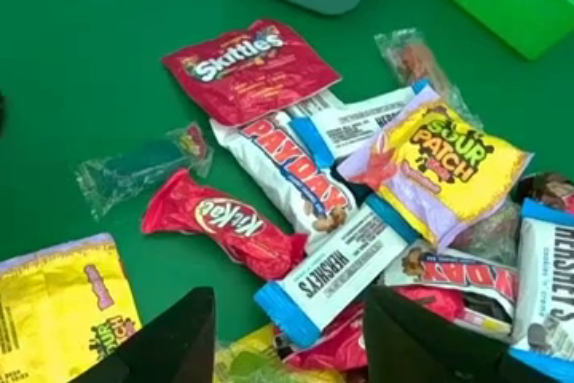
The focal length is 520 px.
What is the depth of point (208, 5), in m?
0.335
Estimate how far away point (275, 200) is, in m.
0.272
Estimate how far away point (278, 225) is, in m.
0.277
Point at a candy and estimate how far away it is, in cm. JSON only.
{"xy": [192, 208], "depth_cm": 26.0}
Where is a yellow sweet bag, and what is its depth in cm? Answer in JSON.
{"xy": [444, 169], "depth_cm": 26.7}
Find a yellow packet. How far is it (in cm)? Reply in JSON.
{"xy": [47, 311], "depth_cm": 24.2}
